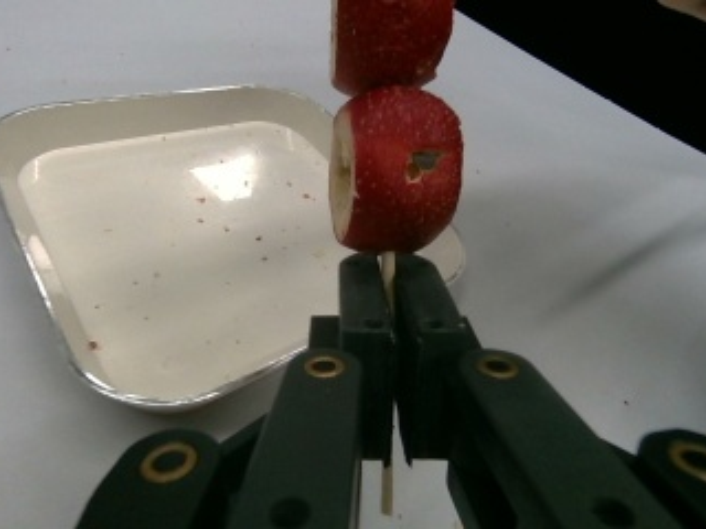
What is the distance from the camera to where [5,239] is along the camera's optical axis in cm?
16.1

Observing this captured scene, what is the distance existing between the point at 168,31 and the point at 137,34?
0.84 inches

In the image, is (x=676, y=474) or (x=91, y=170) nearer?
(x=676, y=474)

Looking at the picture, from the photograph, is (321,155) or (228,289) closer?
(228,289)

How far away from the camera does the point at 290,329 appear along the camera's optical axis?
164 millimetres

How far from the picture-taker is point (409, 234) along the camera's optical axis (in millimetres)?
91

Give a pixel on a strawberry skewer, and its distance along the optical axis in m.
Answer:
[384,274], 0.093 m

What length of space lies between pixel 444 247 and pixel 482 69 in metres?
0.28

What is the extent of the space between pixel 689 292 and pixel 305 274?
0.666ft

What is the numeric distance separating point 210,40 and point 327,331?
0.972 ft

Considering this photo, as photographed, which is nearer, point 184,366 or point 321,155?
point 184,366

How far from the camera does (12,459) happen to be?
0.12 meters

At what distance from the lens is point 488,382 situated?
0.218 feet

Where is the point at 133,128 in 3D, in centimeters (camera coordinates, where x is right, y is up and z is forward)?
(-10.0, 6.2, 21.4)

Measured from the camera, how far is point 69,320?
13.9 cm

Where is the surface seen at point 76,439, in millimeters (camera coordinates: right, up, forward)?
(-73, -46, 123)

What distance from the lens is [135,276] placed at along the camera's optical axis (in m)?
0.16

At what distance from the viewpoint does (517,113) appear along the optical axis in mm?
364
